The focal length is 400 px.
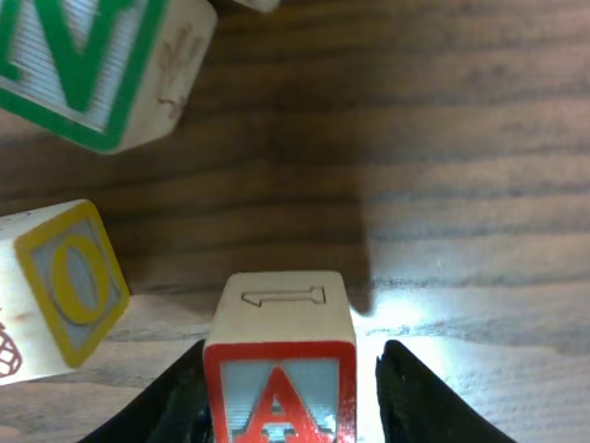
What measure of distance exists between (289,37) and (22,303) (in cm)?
7.4

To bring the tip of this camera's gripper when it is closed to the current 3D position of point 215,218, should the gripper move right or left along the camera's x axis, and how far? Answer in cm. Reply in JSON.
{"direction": "left", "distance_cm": 1.8}

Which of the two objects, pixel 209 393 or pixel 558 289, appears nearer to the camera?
pixel 209 393

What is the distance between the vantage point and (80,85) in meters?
0.060

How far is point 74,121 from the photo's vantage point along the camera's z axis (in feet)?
0.203

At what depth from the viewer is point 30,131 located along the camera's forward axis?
0.303ft

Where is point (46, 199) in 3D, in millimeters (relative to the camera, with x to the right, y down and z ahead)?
(-61, -5, 98)

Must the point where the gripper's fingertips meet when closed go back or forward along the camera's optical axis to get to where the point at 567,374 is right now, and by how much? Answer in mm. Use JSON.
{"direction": "forward", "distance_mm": 18}

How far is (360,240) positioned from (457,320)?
1.41 inches

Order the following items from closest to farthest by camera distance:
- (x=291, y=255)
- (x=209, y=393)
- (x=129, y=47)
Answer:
(x=129, y=47), (x=209, y=393), (x=291, y=255)

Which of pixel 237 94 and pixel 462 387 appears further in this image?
pixel 462 387

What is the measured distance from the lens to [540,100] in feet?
0.293

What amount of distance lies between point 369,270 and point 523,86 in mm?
55

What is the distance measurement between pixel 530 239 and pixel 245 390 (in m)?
0.078

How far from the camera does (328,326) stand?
8.0 cm

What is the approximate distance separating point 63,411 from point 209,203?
8.1 centimetres

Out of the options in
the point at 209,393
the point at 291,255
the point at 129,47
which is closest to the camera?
the point at 129,47

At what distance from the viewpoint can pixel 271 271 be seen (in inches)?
4.06

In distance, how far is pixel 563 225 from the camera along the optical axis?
0.099 m

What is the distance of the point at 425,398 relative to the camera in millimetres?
68

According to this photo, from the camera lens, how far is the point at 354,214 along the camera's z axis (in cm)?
9.8

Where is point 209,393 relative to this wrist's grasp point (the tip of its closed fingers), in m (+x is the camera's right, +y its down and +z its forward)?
(-0.016, 0.000, -0.016)

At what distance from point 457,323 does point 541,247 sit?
0.094ft

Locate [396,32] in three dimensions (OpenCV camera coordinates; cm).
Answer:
(2.2, -4.0, 8.5)

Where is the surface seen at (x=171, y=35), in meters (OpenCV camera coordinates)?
(-0.020, -0.030, 0.063)

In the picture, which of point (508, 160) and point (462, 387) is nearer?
point (508, 160)

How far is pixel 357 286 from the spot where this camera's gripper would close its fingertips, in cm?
2.6
